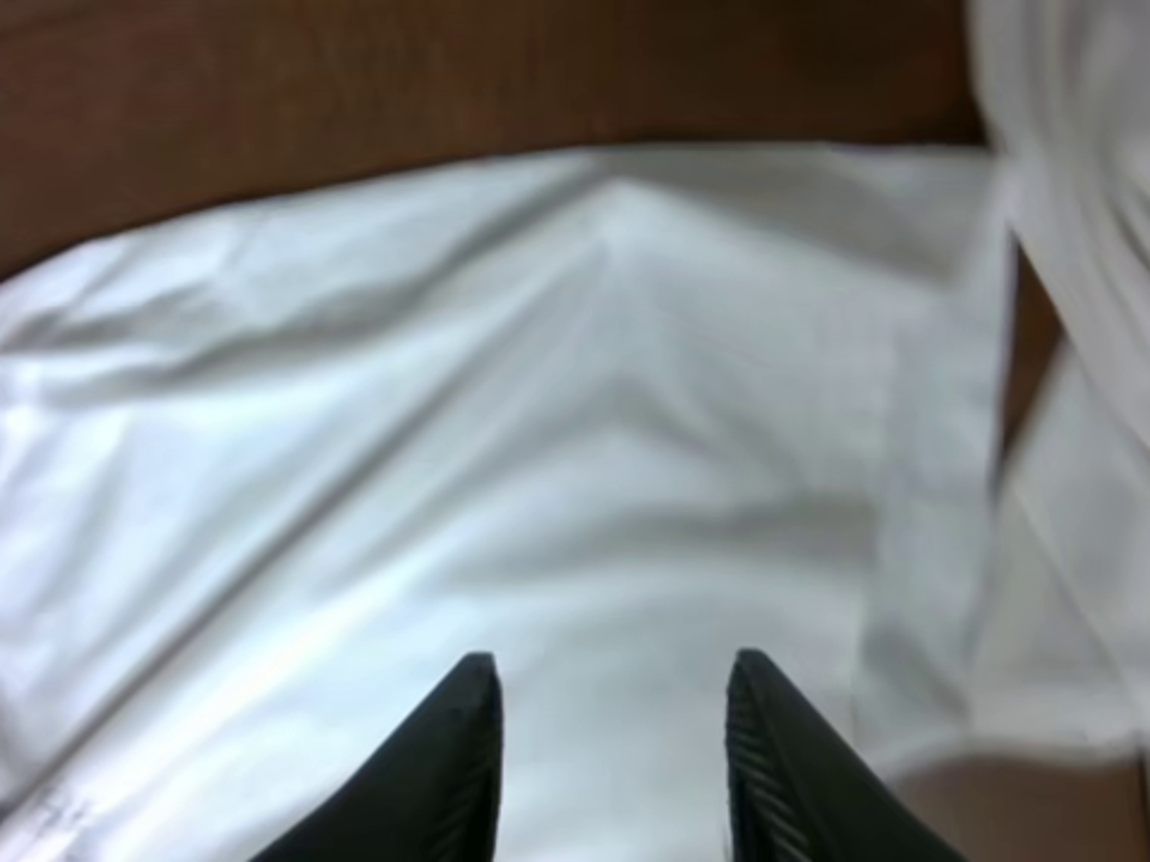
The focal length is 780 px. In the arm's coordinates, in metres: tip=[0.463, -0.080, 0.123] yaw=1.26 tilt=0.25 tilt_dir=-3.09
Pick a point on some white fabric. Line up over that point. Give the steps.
White fabric: at (542, 408)
Spot straight below the gripper: (658, 462)
Offset right in the image ≈ -0.033 m
Offset up in the image ≈ 0.016 m
Image right, in the arm's axes = (cos(yaw), sin(yaw)) = (cos(1.26), sin(1.26)) = (0.306, 0.952)
Image up, in the arm's axes = (-sin(yaw), cos(yaw)) = (-0.952, 0.306)
Move = offset right × image right + offset up × image up = -0.033 × (0.306, 0.952) + 0.016 × (-0.952, 0.306) = (-0.025, -0.027) m
Goal = tip + move = (0.463, -0.080) + (-0.025, -0.027) = (0.438, -0.107) m
Distance to move = √((-0.025)² + (-0.027)²) = 0.037 m
Lined up before the move (within 0.02 m)? 0.037 ≥ 0.02, so no
